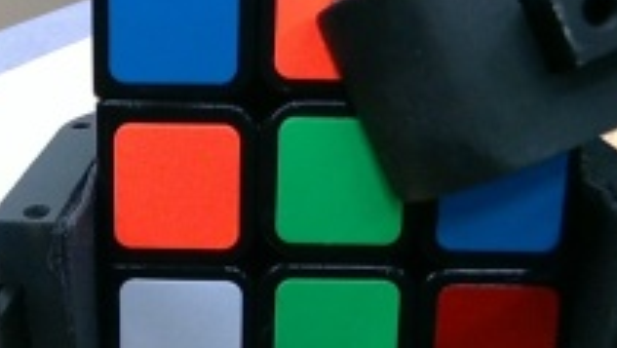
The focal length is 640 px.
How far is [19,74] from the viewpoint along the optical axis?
48.8 cm

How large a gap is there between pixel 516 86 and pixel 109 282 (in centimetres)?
5.6

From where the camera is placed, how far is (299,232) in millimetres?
83

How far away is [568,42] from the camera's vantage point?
6.3 cm

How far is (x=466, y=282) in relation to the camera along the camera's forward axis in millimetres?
85

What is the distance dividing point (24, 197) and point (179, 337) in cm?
2.8

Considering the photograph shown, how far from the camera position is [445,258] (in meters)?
0.085

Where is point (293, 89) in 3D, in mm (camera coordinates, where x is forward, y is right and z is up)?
(79, -2, 11)

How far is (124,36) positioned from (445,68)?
39 mm

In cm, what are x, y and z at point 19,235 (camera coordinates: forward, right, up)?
(7.1, -3.3, -0.7)

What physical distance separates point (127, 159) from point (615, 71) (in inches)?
2.22

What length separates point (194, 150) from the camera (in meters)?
0.080

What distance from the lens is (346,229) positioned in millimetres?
83

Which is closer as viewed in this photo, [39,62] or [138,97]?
[138,97]

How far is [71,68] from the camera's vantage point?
486mm

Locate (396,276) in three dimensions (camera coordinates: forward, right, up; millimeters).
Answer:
(84, 11, -13)

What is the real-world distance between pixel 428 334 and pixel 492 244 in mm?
15

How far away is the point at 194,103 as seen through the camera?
79 mm

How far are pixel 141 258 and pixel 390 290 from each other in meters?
0.033

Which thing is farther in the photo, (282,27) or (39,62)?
(39,62)
